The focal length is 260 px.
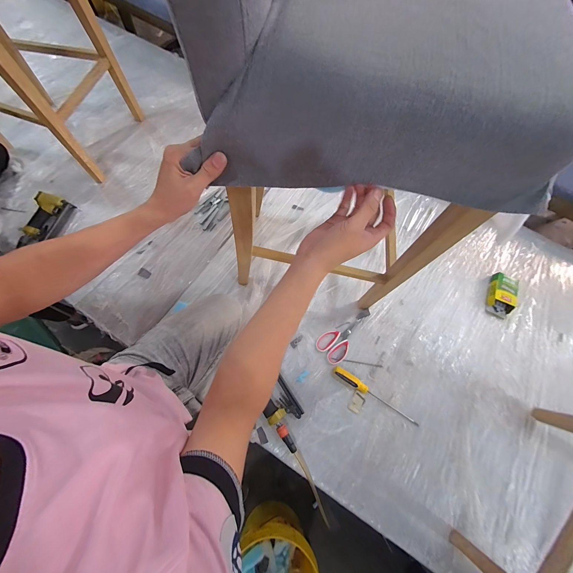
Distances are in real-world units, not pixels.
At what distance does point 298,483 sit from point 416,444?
733mm

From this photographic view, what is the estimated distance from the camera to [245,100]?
10.95 inches

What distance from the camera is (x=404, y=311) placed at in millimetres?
901

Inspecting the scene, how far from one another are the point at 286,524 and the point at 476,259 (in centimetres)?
122.6

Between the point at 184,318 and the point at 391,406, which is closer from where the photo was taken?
the point at 184,318

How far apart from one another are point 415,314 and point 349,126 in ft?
2.57

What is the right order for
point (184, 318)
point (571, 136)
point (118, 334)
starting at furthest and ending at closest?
point (118, 334) → point (184, 318) → point (571, 136)

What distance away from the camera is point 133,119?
3.713 feet

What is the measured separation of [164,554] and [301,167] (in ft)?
1.21

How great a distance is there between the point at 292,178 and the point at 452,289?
0.86 metres

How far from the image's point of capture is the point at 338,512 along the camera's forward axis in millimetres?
1292

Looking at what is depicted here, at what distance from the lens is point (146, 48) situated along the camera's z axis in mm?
1316

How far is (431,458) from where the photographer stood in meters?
0.75

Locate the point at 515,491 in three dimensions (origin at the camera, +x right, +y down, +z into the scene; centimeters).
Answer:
(64.9, 58.2, 73.1)

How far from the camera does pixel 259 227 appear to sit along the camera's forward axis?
0.96 metres

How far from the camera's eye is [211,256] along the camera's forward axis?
3.048ft

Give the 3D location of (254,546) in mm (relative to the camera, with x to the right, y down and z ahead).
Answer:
(-111, 889, 884)

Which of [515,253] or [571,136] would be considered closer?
[571,136]

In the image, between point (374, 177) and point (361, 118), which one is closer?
point (361, 118)

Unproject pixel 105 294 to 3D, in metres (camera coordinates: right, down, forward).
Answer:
(-0.600, 0.026, 0.855)

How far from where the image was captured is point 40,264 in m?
0.33

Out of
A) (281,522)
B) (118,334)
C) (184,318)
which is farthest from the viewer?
(281,522)

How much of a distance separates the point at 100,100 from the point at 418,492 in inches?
75.07
